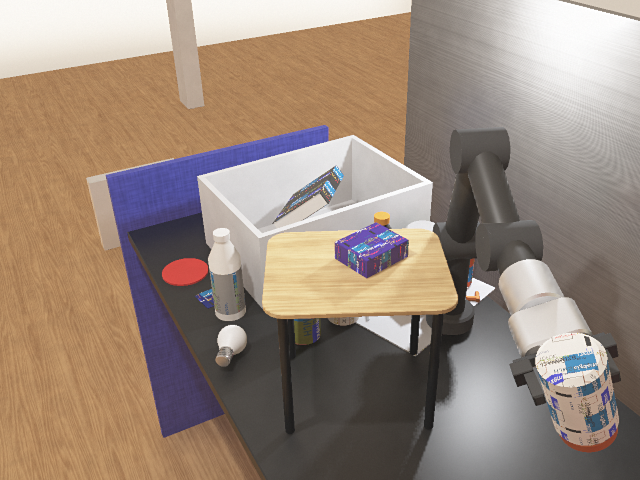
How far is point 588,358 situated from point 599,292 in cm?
76.1

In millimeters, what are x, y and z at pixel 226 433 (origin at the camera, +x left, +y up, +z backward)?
(284, -588, -2025)

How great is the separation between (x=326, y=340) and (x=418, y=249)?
29.9cm

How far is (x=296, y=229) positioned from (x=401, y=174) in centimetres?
32.3

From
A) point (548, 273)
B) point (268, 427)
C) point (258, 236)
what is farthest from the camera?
point (258, 236)

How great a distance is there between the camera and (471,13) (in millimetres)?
1480

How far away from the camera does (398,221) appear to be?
1378mm

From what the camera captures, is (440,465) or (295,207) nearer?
(440,465)

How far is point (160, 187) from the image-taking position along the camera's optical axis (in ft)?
5.336

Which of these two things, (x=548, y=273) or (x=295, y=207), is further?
(x=295, y=207)

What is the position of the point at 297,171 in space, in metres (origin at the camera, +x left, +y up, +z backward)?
(0.052, 0.159, -1.547)

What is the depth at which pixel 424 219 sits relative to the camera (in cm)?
141.6

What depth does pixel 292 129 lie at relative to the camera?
13.226 feet

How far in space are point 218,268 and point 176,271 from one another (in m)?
0.237

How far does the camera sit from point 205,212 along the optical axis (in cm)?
145.5

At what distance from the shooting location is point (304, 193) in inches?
55.95

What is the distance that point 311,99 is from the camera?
14.641ft

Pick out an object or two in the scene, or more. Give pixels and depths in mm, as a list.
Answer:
- bottle [226, 277]: 1225 mm
- bulb [230, 344]: 1161 mm
